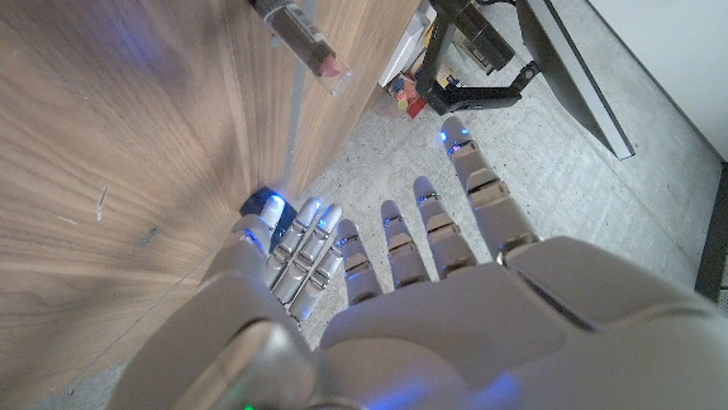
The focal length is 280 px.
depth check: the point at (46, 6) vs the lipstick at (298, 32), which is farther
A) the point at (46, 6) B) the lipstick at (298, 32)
B) the lipstick at (298, 32)
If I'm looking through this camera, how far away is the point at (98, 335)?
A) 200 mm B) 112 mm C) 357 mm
C) 357 mm
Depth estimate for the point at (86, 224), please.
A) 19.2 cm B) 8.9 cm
A) 19.2 cm
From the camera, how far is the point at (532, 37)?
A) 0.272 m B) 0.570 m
B) 0.570 m
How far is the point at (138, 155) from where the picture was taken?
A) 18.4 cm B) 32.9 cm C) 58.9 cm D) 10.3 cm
A) 18.4 cm
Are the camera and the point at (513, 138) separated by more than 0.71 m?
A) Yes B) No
A) Yes
